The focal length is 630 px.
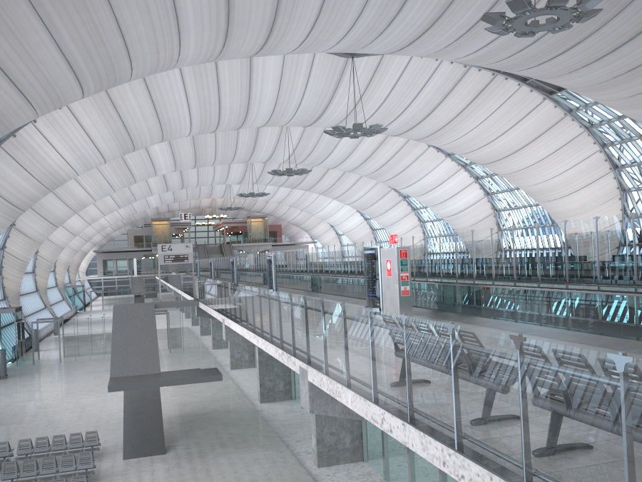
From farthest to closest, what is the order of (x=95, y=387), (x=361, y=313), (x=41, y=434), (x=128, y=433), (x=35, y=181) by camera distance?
(x=35, y=181) → (x=95, y=387) → (x=41, y=434) → (x=128, y=433) → (x=361, y=313)

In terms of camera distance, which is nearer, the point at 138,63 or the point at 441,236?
the point at 441,236

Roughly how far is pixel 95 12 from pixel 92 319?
95.2ft

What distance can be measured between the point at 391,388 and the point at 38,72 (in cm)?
2134

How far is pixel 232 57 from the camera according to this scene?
30217mm

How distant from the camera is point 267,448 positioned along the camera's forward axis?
22.3 m

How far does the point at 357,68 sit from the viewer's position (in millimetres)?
41536

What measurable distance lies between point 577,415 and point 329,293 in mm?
21343

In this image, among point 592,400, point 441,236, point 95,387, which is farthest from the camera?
point 95,387

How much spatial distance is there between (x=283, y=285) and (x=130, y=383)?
13517 millimetres

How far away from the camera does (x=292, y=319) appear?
1066cm

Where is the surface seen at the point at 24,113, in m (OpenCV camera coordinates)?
(-11.69, -5.03, 25.28)

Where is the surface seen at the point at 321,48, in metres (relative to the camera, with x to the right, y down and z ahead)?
(0.02, -9.44, 31.20)

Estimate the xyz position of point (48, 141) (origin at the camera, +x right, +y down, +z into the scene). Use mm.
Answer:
(-16220, -5906, 38152)

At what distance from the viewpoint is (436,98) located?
4500 cm

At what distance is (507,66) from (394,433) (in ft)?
104

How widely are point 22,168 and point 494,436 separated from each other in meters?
39.5

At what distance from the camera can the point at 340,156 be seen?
64.7 metres

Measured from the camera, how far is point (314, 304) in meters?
9.30

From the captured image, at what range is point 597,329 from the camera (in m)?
10.3

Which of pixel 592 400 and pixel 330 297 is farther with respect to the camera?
pixel 330 297

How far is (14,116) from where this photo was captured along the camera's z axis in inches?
985

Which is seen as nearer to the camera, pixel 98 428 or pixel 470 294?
pixel 470 294
